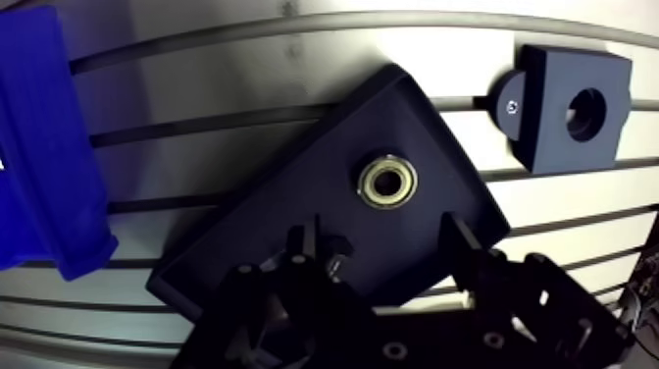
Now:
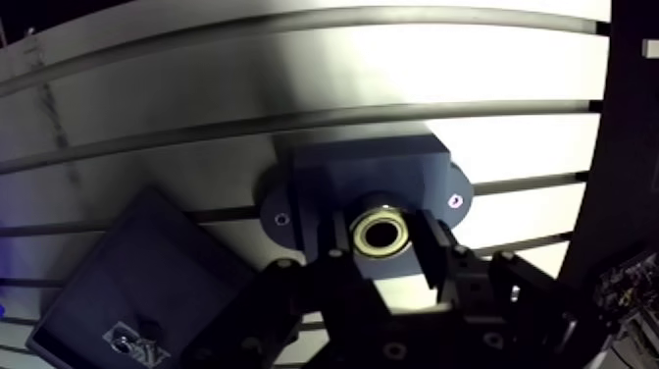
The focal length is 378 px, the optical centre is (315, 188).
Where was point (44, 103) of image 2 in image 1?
out of view
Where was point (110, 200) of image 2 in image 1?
[335, 81]
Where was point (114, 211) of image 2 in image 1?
[336, 94]
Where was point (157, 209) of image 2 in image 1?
[411, 84]
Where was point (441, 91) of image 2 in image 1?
[613, 19]
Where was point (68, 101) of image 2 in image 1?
out of view
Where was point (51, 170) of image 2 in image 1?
[260, 42]
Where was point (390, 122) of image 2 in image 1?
[583, 37]
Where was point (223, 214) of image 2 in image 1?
[449, 105]
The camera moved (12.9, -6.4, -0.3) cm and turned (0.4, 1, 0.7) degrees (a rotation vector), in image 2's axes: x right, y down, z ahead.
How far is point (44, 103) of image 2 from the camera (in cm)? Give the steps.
In image 1: out of view, so can't triangulate
Depth by eye: about 16.9 cm
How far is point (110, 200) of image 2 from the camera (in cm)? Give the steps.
In image 1: (335, 81)
Lens distortion: too large to triangulate
Depth by eye: about 20.1 cm
